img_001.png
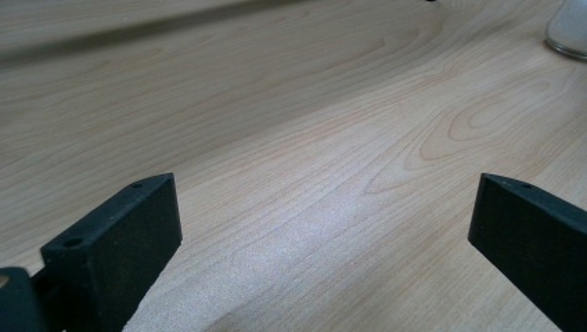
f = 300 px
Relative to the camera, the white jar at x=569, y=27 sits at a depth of 37.0 centimeters.
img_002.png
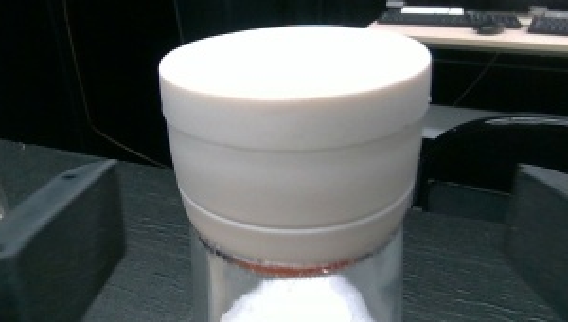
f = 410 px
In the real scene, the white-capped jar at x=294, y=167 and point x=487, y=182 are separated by 67.6 centimeters, point to point.
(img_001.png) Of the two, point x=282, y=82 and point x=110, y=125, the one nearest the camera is point x=110, y=125.
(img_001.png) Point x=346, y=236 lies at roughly 17.8 centimeters from the camera.
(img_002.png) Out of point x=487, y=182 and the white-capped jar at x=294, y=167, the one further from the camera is point x=487, y=182.
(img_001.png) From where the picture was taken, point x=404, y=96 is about 29.4 centimeters away.
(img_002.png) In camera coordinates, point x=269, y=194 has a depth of 7.4 centimeters.
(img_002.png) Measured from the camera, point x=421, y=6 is 172.5 centimeters away.
